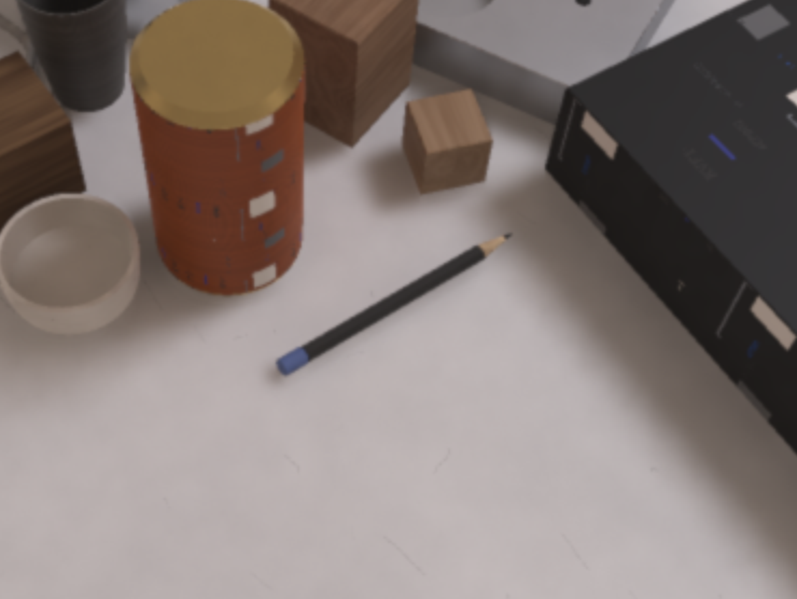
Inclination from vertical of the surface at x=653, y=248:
0°
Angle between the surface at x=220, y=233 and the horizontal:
90°
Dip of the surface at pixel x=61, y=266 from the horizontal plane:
0°
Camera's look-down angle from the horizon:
58°
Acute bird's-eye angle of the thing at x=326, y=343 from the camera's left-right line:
36°
